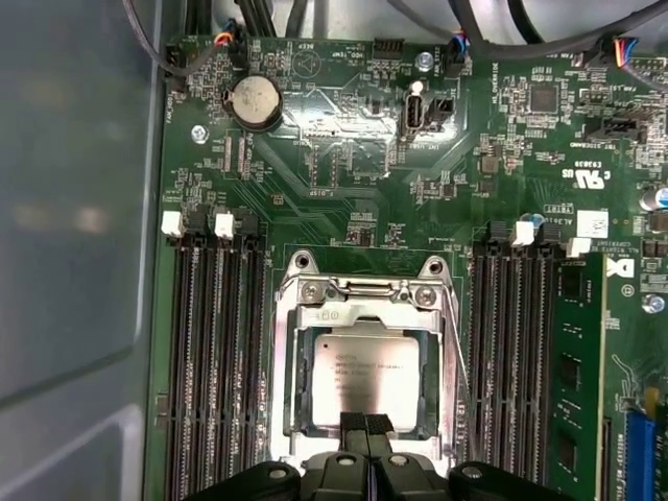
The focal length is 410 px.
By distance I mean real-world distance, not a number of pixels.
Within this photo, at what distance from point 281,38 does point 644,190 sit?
6.65 inches

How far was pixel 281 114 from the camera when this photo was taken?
176 millimetres

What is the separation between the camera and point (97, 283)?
0.453ft

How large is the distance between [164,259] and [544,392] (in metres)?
0.167

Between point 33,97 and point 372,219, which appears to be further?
point 372,219

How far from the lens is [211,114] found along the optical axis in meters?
0.177

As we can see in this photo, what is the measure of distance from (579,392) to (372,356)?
0.252ft

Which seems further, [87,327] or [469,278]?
[469,278]

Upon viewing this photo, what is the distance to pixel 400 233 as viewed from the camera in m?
0.174

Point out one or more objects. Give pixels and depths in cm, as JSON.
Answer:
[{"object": "green card", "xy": [578, 376], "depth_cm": 15.0}, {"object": "green motherboard", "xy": [346, 158], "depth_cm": 17.6}, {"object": "cpu cover", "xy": [361, 312], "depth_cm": 16.7}]

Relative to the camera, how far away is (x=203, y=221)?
0.514ft

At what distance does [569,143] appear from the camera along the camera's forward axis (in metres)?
0.175

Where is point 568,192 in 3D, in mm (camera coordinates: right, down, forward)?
(100, -27, 174)

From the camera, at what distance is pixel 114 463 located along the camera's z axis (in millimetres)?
159

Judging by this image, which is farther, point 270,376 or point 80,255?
point 270,376

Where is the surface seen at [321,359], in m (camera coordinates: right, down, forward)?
(-0.005, 0.041, 0.165)

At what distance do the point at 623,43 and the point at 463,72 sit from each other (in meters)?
0.059

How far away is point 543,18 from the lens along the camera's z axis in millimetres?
190
